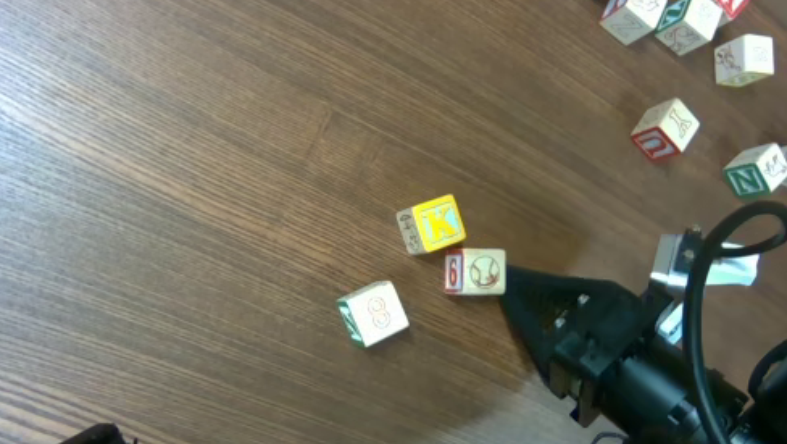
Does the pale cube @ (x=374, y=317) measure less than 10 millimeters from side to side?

No

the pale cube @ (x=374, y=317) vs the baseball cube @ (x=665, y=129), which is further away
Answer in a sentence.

In terms of distance to the camera, between the pale cube @ (x=374, y=317) and the baseball cube @ (x=665, y=129) the larger belongs to the baseball cube.

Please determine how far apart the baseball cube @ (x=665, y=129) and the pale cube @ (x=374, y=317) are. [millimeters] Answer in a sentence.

The distance from the baseball cube @ (x=665, y=129) to the pale cube @ (x=374, y=317) is 259 millimeters.

